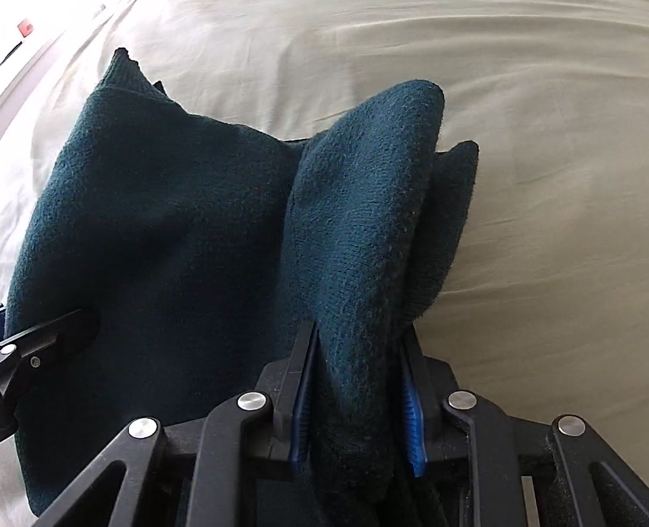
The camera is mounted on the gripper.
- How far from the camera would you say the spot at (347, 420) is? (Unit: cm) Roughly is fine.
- Its depth is about 9 cm.
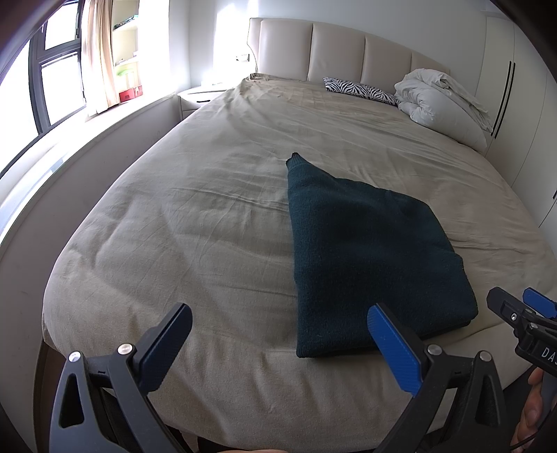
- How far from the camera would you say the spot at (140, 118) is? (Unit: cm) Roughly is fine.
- Its depth is about 107 cm.
